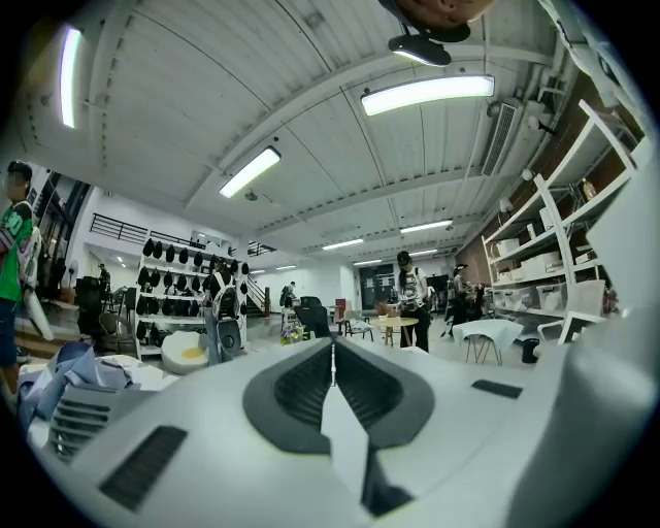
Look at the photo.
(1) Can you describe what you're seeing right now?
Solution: I see a large indoor workspace through a fisheye view, with several people standing around, shelves along the right, a rack of dark items on the left, tables and chairs, and bright lights on a pale ceiling.
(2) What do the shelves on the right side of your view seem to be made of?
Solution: They seem to be made of white-painted metal.
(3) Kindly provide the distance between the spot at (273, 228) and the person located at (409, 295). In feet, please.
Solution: Approximately 11.1 feet.
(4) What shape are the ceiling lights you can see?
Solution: Long and rectangular, like bars
